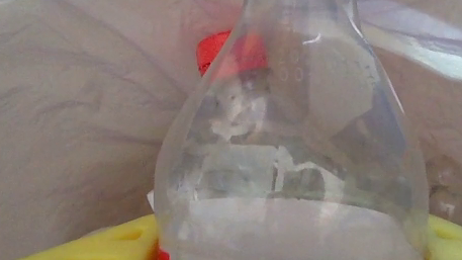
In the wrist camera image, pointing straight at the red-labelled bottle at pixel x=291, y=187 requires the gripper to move up.
